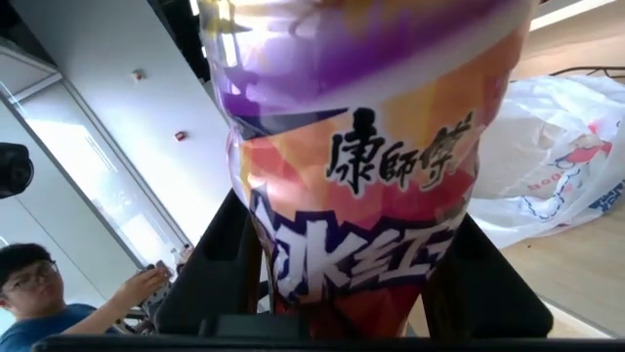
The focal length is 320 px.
Q: Going by depth from the camera, is the bag @ 557,155 the nearer one relative to the spot at 520,219?
A: no
Q: Find the distance between the bottle @ 371,147 and the camera. No need to be exact.
A: 59mm
Q: Is the spot at 588,152 nearer to the point the photo was taken from than the spot at 221,307?
A: no
Q: Distance of the spot at 231,225 from the lens? No need to be exact.
A: 90mm
